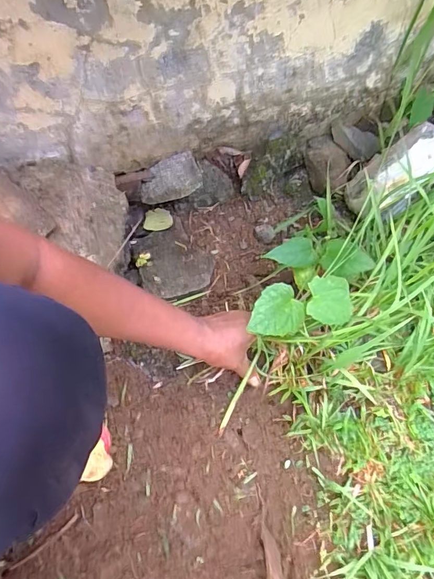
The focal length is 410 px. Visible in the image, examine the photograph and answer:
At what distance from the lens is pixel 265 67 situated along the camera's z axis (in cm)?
59.7

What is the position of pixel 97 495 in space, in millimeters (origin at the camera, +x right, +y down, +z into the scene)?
(-155, 266, 531)

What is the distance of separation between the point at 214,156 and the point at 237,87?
133 millimetres

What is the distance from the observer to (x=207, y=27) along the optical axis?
1.678ft

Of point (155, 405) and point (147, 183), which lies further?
point (147, 183)

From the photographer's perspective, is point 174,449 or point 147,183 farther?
point 147,183

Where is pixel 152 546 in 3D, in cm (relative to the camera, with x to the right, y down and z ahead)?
(-8.1, 32.2, 51.3)

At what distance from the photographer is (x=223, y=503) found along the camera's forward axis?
0.536m

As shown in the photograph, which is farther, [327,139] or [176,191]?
[327,139]

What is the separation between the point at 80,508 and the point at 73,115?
523 millimetres

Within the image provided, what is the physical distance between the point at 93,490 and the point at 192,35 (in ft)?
1.951

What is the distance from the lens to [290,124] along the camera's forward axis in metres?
0.720

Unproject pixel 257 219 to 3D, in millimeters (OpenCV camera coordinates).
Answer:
(69, -120, 698)

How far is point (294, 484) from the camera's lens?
21.68 inches

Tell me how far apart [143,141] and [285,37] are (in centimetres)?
25.6

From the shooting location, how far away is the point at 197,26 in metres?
0.507

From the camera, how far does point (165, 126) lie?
0.641 metres

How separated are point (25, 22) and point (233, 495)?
0.610 metres

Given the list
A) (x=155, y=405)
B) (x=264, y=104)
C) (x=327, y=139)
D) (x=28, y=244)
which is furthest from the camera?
(x=327, y=139)

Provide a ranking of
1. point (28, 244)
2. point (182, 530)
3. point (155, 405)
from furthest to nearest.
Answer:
point (155, 405)
point (182, 530)
point (28, 244)

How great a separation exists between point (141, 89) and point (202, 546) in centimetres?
60.5

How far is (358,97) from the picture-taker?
0.713 meters

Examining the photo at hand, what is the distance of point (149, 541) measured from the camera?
0.516 metres
